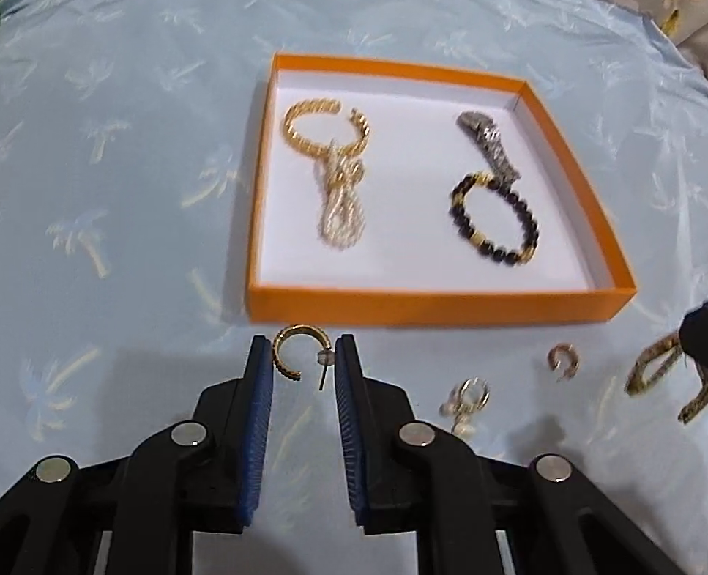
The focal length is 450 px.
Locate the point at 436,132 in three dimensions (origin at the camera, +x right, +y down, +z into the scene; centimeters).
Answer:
(6.2, -11.0, 30.9)

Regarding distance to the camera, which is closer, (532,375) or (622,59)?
(532,375)

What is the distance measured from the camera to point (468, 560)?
0.054 meters

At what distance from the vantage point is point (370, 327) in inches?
8.43

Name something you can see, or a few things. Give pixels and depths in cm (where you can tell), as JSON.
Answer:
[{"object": "pearl strand", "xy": [343, 210]}, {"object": "dark beaded bracelet", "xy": [496, 220]}, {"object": "pale blue bedspread", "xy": [8, 232], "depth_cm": 20.7}, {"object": "orange tray", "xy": [438, 305], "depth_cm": 20.2}, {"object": "gold hoop earring", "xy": [289, 351]}]

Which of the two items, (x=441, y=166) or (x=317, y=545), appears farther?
(x=441, y=166)

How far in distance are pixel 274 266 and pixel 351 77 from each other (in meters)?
0.174

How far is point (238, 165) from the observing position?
0.264m

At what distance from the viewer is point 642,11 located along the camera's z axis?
18.09 inches

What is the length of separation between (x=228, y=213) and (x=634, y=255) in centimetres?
27.3

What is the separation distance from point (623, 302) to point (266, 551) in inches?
8.49

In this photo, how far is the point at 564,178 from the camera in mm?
284

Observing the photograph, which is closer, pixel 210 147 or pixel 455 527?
pixel 455 527

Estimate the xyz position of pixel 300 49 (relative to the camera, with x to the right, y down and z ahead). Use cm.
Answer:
(-4.3, -20.4, 34.8)

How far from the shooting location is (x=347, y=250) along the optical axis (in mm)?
240

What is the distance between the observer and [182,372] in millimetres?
187

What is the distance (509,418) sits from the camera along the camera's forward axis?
199mm

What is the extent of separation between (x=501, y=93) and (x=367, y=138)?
136mm
